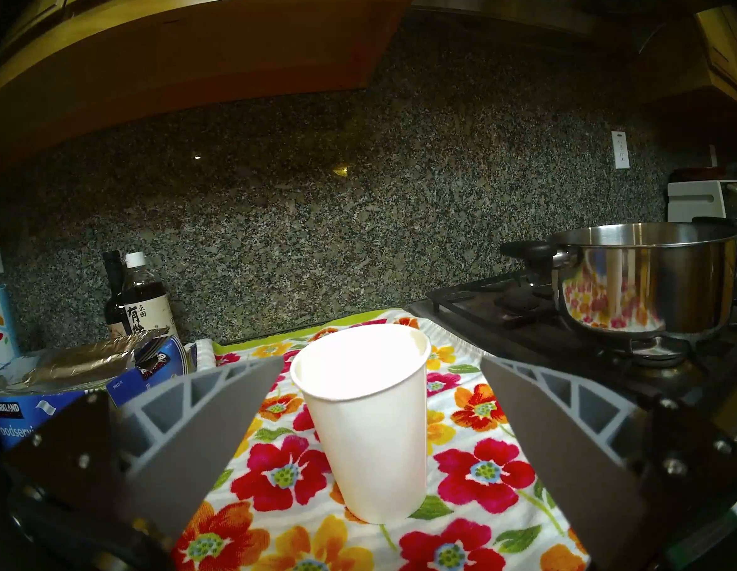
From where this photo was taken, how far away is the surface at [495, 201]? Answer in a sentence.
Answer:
That's 683 mm.
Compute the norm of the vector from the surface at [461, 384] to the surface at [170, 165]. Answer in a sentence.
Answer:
It's about 604 mm.
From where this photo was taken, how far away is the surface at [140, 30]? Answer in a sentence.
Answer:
I'd say 272 mm.
